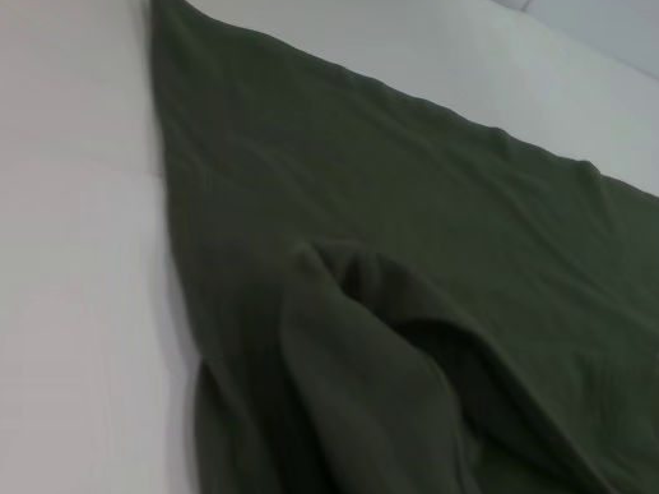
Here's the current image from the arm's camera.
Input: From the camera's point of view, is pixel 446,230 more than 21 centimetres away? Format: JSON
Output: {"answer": true}
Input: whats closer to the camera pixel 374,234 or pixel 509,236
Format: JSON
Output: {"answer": "pixel 374,234"}
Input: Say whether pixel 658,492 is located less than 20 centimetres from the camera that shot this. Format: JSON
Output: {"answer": false}
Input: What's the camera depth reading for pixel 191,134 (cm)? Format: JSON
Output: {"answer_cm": 35.8}
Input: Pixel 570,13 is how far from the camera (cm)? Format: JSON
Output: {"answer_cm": 92.9}
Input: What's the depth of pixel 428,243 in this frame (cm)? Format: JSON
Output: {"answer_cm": 39.1}
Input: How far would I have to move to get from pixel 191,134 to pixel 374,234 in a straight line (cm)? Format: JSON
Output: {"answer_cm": 9.7}
